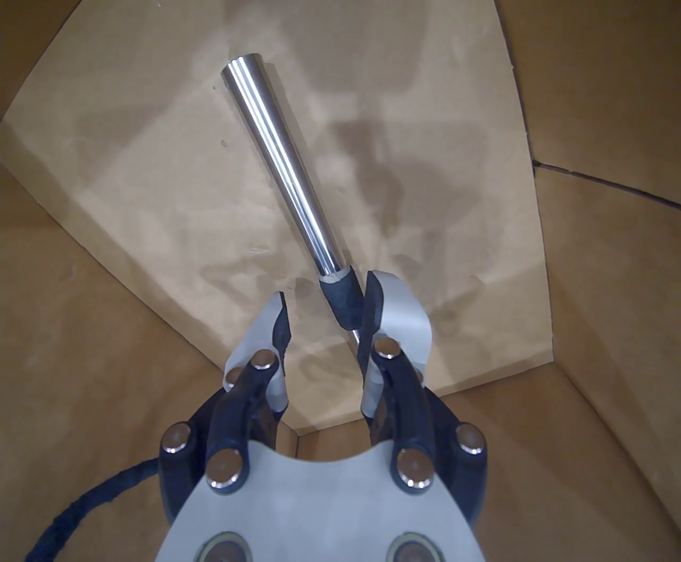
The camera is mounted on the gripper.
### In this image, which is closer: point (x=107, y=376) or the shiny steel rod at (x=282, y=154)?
the shiny steel rod at (x=282, y=154)

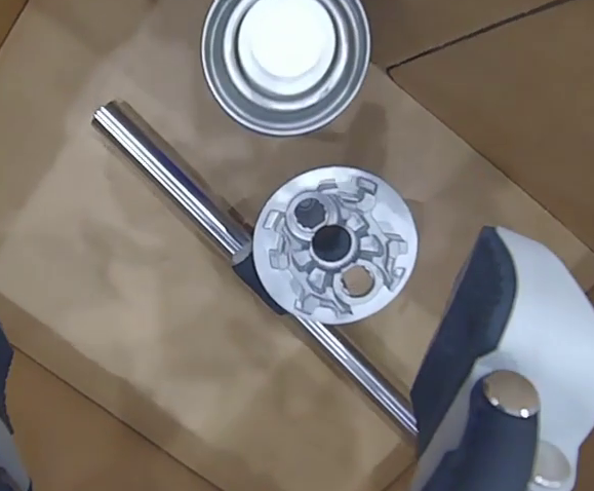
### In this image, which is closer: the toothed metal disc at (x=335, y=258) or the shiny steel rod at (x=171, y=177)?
the toothed metal disc

